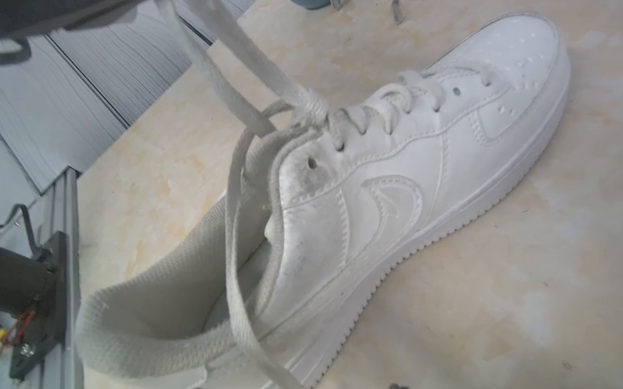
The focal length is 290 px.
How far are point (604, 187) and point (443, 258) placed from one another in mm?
83

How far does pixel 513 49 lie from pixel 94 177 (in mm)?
566

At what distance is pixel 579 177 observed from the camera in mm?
164

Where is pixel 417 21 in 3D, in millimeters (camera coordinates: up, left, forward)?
(153, -102, 306)

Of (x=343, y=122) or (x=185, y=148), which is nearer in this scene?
(x=343, y=122)

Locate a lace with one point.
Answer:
[223, 34]

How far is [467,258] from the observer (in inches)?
6.47

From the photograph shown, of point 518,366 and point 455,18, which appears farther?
point 455,18

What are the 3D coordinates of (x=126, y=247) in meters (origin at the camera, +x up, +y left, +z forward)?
(-0.059, 0.217, 0.330)

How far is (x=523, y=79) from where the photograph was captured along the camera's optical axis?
147 millimetres

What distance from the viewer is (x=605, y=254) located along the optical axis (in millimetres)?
140

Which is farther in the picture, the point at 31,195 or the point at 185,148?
the point at 31,195

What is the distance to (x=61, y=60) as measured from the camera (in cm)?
50.4

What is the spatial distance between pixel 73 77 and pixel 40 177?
18.8 cm

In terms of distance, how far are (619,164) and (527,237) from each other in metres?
0.057

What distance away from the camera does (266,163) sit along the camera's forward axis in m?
0.125

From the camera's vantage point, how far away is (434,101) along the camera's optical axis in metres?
0.134

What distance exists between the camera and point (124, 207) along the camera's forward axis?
1.252 feet
